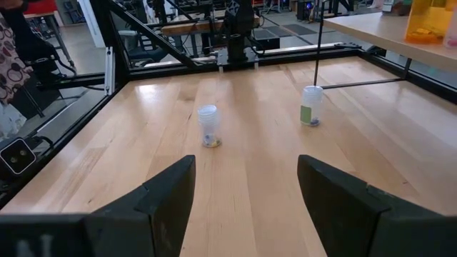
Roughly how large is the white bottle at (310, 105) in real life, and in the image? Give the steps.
Real span ≈ 6.6 cm
Endpoints: (309, 125), (313, 85)
Span in pixels = √((313 - 309)² + (125 - 85)²) = 40 px
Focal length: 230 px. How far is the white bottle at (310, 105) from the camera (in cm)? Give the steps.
Depth = focal length · real span / span in pixels = 230 · 6.6 / 40 = 38.0 cm
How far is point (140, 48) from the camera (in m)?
2.22
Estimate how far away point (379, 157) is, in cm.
31.1
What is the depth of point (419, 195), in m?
0.25
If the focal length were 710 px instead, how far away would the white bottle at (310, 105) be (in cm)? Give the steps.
Depth = focal length · real span / span in pixels = 710 · 6.6 / 40 = 117.2 cm
